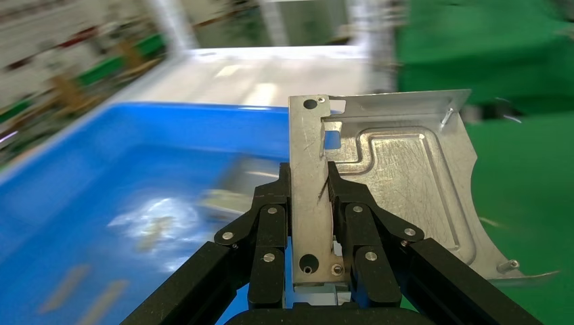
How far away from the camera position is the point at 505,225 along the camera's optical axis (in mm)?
534

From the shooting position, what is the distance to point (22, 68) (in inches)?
105.75

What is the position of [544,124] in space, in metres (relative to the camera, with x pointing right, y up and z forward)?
(0.621, 0.100, 0.706)

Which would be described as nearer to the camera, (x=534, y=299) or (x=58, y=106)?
(x=534, y=299)

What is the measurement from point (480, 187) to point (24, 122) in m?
3.60

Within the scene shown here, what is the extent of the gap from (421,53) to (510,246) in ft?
3.58

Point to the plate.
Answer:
(406, 177)

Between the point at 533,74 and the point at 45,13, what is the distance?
3.75 metres

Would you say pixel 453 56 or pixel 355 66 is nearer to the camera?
pixel 355 66

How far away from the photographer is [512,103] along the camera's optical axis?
1283 millimetres

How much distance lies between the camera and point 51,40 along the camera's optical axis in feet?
9.16

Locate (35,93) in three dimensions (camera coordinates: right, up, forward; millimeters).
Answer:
(-2392, 686, 2767)

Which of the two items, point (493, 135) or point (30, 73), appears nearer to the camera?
point (493, 135)

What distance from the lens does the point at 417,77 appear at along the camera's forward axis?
1.31 m

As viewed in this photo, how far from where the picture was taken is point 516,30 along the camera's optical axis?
4.199 feet

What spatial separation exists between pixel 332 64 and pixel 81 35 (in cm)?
336.1

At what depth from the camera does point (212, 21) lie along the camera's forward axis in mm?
3306

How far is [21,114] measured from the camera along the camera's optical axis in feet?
8.90
